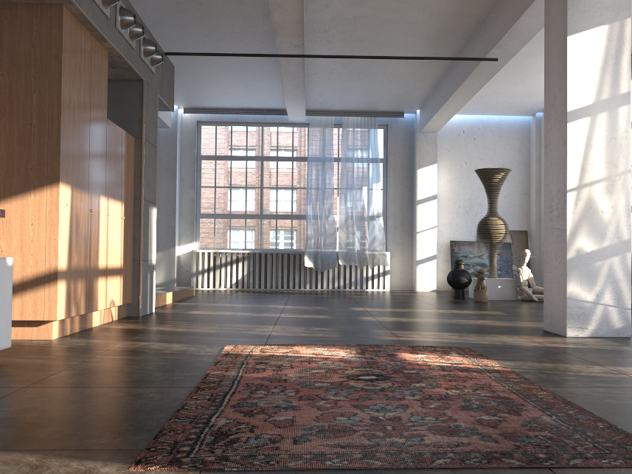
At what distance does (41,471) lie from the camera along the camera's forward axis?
2.03 metres

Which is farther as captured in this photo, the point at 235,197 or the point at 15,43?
the point at 235,197

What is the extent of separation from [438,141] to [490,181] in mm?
3513

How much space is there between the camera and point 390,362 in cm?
411

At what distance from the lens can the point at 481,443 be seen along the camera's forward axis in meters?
2.31

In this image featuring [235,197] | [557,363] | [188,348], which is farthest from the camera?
[235,197]

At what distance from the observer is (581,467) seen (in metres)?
2.06

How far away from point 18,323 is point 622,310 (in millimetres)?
5144

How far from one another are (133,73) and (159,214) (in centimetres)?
718

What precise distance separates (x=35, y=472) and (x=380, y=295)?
421 inches

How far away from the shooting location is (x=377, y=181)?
14438 mm

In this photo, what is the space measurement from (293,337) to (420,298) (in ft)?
21.1

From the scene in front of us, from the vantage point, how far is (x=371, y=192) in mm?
14438

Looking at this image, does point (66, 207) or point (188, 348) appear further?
point (66, 207)

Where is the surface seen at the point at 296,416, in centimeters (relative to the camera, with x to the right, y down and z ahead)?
(-8, 75, 270)

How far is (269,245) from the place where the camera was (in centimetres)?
1460

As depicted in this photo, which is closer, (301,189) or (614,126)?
(614,126)

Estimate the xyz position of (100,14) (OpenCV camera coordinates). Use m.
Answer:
(-1.95, -2.01, 6.00)

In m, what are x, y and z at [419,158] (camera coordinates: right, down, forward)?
(2.29, -1.72, 14.36)

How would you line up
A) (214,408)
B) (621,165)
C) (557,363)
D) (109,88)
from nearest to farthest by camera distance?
1. (214,408)
2. (557,363)
3. (621,165)
4. (109,88)

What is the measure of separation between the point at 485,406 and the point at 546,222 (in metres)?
3.78

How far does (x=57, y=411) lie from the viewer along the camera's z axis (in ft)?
9.27

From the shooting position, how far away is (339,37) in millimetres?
9701
